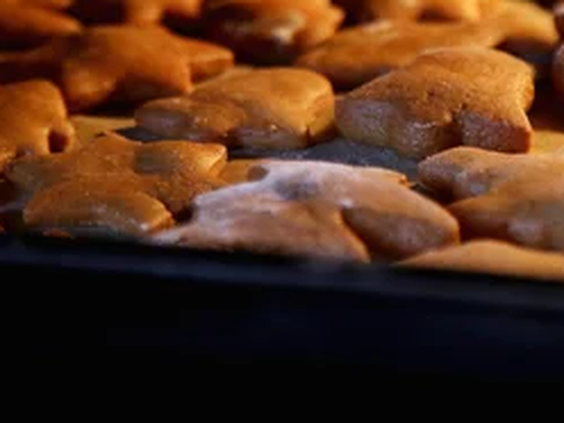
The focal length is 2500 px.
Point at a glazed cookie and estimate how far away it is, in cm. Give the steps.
Position in the image: (317, 214)
Edge pixels: (155, 237), (453, 219)
Size in the image = sqrt((453 - 155)^2 + (237 - 219)^2) = 299 px
Physical size ≈ 5.9 cm
Distance from the camera = focal length * physical size / size in the image = 2500 * 5.9 / 299 = 49.3 cm
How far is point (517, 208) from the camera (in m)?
0.491
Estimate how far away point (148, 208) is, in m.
0.504
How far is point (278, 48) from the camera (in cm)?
59.2
